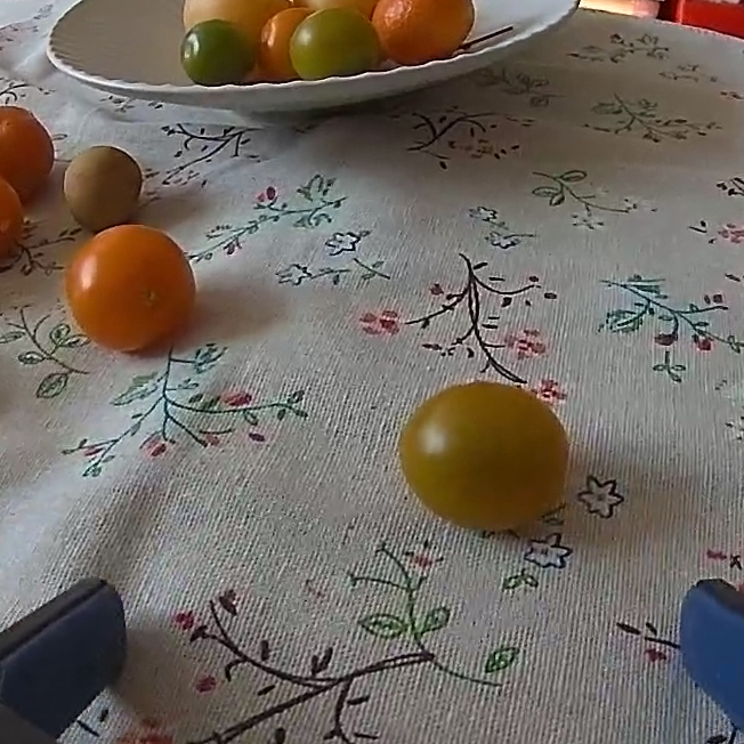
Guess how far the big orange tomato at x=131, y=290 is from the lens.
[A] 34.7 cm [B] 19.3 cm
B
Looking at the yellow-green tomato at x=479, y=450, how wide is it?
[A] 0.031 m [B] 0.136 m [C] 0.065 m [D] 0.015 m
A
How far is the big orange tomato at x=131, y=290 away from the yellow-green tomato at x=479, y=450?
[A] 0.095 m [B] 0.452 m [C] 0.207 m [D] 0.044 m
A
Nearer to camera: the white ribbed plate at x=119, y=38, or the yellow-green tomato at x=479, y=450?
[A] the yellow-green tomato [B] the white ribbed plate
A
